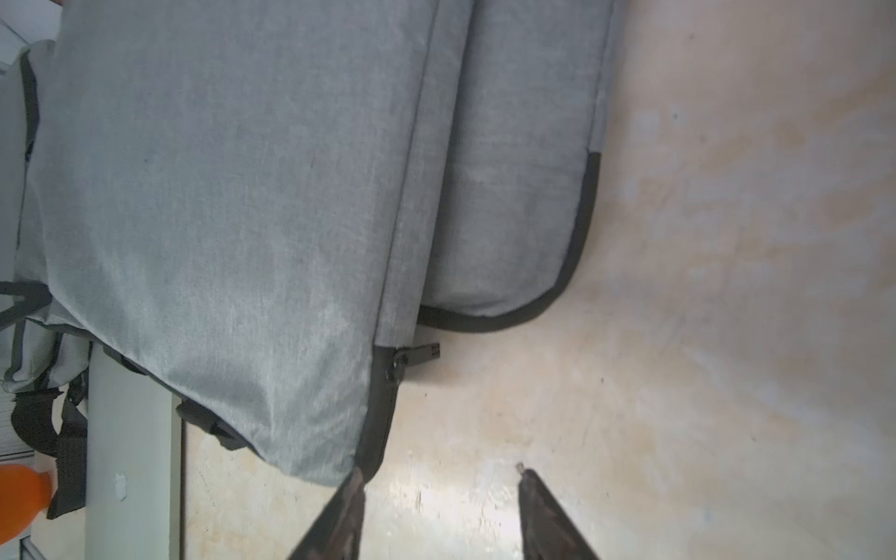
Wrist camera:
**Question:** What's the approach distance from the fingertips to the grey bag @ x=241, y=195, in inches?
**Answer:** Estimated 3.7in.

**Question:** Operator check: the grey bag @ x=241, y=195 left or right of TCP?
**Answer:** Pretty sure it's left.

